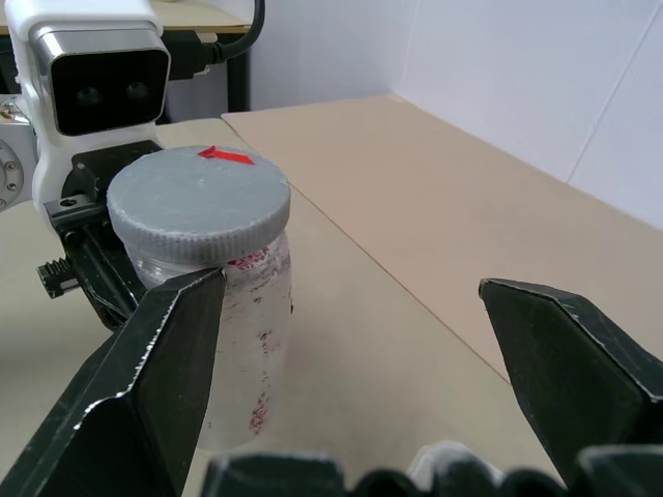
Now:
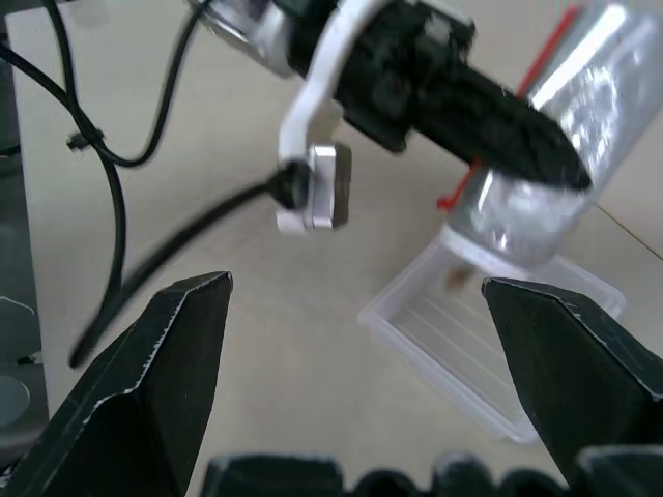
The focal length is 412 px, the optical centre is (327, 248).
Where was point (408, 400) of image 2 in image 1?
out of view
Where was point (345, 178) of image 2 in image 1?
hidden
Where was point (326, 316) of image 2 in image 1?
out of view
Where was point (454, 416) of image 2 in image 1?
out of view
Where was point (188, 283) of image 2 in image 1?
on the gripper
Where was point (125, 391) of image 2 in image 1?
on the gripper
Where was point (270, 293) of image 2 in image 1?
out of view
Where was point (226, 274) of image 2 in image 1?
on the gripper
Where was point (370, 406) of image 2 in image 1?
out of view
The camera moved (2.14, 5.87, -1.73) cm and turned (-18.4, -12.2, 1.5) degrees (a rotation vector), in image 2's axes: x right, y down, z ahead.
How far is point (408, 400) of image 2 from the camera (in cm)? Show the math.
In image 1: out of view, so can't triangulate
Depth ≈ 23.6 cm
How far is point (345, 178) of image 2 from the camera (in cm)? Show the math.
In image 1: hidden, so can't triangulate
Depth ≈ 18.5 cm
